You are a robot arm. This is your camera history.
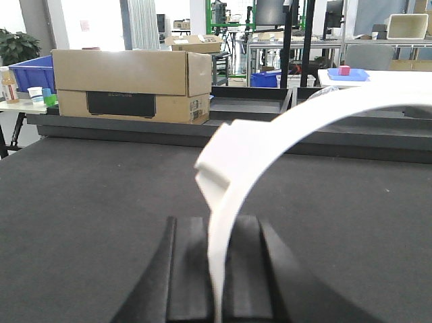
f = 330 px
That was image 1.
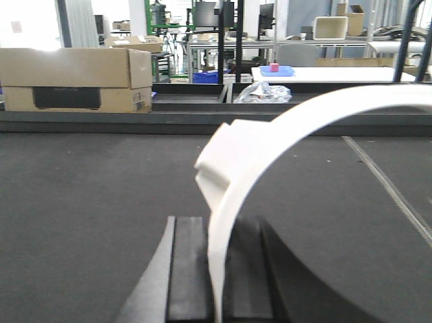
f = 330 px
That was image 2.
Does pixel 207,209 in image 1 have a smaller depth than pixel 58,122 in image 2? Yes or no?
yes
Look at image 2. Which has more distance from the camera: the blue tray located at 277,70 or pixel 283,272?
the blue tray located at 277,70
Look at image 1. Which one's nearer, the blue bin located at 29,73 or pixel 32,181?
pixel 32,181
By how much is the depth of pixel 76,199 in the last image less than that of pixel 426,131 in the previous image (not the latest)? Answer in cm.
29.6 cm
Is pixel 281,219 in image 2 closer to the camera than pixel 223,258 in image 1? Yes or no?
no
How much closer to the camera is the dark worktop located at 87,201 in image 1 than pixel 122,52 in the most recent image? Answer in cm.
31.8 cm
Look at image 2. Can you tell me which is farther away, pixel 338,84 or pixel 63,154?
pixel 338,84
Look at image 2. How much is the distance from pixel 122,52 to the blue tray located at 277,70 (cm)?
~142.4 cm
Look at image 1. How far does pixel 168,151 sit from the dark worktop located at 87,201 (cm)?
~30.7 cm
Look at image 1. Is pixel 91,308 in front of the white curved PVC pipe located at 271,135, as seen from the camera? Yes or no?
no
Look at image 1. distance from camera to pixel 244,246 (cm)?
~9.1 cm
